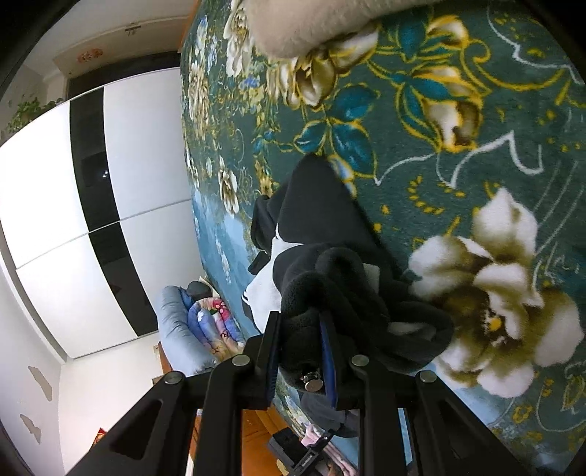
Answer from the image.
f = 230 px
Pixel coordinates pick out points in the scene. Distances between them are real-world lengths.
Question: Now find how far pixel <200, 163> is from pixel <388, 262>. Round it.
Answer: 32 inches

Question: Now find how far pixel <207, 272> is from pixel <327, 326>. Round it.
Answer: 58 inches

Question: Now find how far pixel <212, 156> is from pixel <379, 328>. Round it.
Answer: 25 inches

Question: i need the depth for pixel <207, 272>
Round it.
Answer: 56 inches

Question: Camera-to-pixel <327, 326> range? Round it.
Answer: 4 inches

